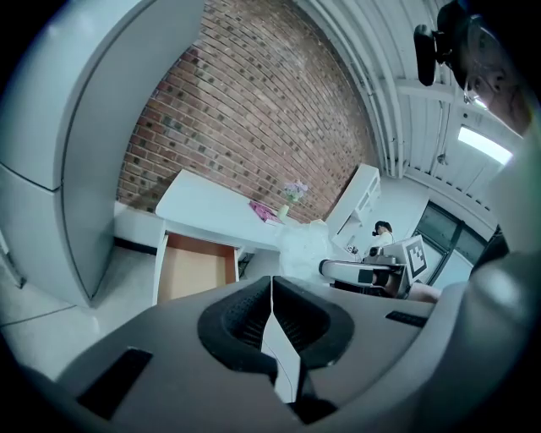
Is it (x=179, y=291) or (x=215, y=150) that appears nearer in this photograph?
(x=179, y=291)

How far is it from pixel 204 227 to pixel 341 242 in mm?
2370

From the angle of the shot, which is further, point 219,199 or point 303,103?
point 303,103

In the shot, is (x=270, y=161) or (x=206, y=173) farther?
(x=270, y=161)

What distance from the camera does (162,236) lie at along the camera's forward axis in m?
0.360

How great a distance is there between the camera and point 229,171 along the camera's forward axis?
93.7cm

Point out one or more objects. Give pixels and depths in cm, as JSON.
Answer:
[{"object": "drawer", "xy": [193, 266], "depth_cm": 49.0}]

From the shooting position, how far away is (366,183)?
1551mm

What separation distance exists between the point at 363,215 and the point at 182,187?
100.24 inches

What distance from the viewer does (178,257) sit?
46.6 centimetres

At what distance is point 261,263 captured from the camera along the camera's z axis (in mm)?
1277

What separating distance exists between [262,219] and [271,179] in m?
0.535

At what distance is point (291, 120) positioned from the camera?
0.951 meters

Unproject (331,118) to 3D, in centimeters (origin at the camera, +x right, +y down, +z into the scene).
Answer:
(65.9, -106.1, 111.9)

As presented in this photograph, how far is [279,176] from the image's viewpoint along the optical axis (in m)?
1.182

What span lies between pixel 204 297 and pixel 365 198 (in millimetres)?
2214

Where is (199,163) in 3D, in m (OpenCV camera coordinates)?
(-0.512, -0.371, 0.799)

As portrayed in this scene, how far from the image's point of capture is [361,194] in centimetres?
157.5
